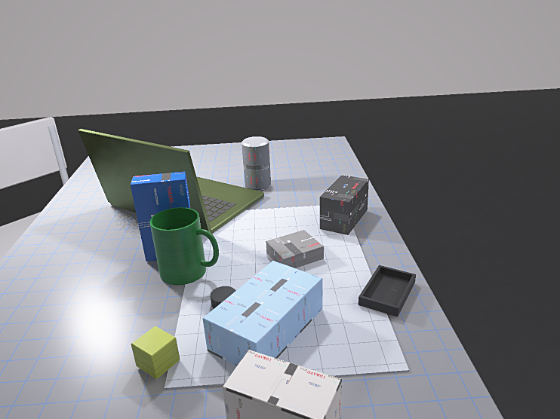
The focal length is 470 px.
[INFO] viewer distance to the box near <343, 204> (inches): 37
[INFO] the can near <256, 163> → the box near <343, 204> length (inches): 11
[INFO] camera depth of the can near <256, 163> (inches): 45
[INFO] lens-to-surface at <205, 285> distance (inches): 33
